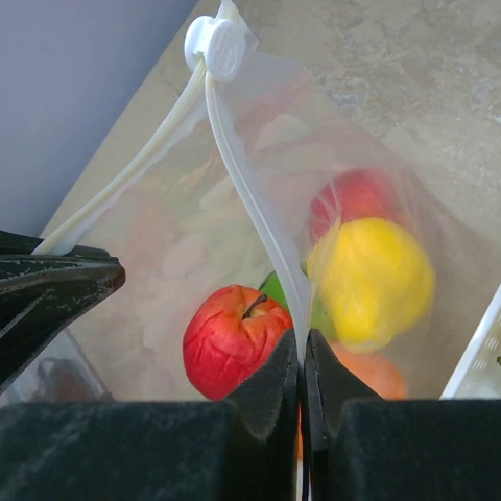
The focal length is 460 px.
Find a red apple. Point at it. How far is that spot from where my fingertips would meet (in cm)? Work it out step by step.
Where the fingertips would meet: at (302, 337), depth: about 14.8 cm
Red apple: at (239, 324), depth: about 25.9 cm
Forward = object depth - fingertip depth = 25.9 - 14.8 = 11.1 cm
Right of the fingertips: about -3.7 cm
Down from the fingertips: about 1.2 cm
Straight-line distance = sqrt(forward^2 + right^2 + down^2) = sqrt(11.1^2 + (-3.7)^2 + 1.2^2) = 11.8 cm
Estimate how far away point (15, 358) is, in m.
0.147
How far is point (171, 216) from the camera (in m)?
0.471
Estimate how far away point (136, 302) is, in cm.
46.7
